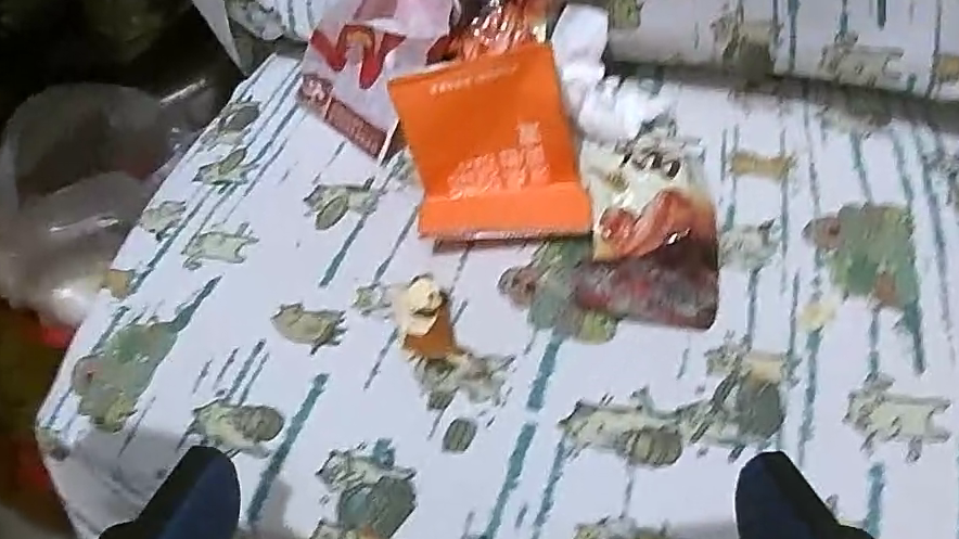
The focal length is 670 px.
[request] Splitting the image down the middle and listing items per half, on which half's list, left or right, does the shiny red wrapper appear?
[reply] right
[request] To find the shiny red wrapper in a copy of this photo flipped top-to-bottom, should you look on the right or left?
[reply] right
